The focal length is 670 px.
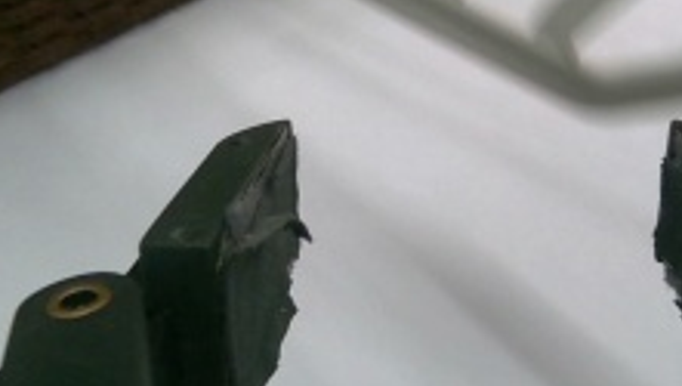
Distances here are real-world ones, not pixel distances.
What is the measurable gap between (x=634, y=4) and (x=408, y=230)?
0.179 metres

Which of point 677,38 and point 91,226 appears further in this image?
point 677,38

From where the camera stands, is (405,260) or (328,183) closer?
(405,260)

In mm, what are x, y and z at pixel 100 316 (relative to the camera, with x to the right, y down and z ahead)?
(-23, 12, 71)

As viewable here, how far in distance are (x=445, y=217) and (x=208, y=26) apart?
17.3 centimetres

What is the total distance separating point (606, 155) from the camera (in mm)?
267

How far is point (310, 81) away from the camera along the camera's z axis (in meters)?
0.319

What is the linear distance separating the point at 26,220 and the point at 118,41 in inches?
4.35

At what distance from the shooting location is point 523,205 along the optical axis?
259 millimetres

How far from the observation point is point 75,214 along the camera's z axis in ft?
0.943

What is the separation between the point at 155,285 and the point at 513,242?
0.636ft

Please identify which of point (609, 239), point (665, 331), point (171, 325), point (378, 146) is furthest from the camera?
point (378, 146)

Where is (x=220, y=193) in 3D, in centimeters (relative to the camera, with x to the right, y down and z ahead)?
(-1.4, 0.0, 8.5)

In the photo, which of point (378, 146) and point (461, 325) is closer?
point (461, 325)

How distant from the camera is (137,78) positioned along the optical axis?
1.097ft

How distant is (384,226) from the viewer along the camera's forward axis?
10.33 inches

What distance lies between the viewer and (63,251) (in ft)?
0.907

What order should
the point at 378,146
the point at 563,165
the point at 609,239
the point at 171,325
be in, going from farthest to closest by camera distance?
the point at 378,146 → the point at 563,165 → the point at 609,239 → the point at 171,325

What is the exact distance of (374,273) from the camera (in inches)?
9.85

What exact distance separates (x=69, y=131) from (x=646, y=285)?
0.832 ft

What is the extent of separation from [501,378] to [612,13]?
0.656ft

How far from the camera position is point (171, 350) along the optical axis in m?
0.078

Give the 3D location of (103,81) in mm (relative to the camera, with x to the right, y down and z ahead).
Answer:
(-114, -54, 336)
